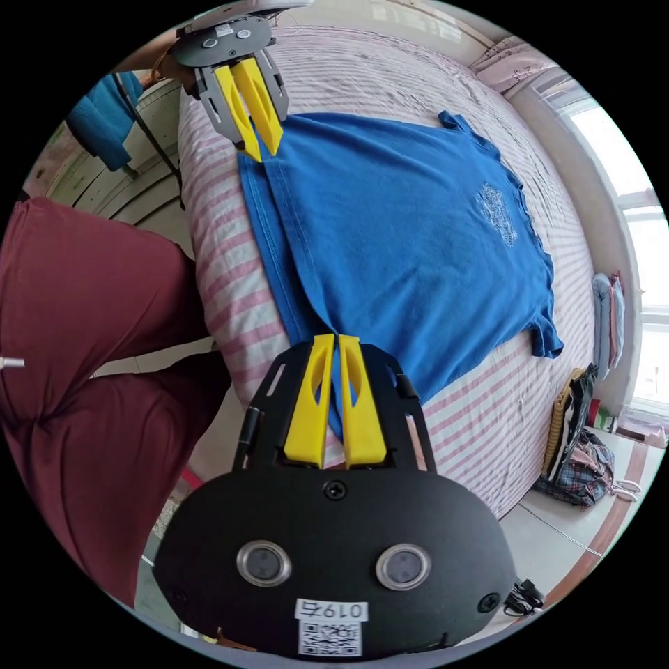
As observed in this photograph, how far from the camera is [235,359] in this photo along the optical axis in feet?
0.756

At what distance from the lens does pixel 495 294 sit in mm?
293

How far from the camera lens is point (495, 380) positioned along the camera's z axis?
1.051 feet

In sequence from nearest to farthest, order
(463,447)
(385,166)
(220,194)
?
(220,194) → (385,166) → (463,447)

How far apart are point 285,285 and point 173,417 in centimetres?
32.2

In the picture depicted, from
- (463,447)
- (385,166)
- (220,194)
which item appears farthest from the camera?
(463,447)

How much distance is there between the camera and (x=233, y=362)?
0.234 m

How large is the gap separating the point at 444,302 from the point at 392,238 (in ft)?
0.403

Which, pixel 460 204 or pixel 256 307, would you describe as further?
pixel 460 204

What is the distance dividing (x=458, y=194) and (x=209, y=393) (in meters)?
0.713

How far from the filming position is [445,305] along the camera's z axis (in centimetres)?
27.1

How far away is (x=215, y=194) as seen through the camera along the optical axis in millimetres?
205

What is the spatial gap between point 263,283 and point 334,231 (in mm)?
114

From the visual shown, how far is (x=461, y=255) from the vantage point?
274mm

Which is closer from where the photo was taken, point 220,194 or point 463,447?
point 220,194

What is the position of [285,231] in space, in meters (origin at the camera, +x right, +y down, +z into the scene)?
(-0.064, -0.135, 0.218)

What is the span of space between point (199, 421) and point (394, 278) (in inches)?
19.00

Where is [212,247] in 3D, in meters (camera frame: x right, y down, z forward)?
(-0.165, -0.122, 0.214)

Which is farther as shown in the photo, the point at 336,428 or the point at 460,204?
the point at 460,204

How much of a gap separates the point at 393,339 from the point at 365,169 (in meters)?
0.268

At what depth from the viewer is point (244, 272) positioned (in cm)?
21.5

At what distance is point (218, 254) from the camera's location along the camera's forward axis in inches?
8.40

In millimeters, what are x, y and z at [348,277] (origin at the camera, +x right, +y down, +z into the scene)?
(16, -77, 239)
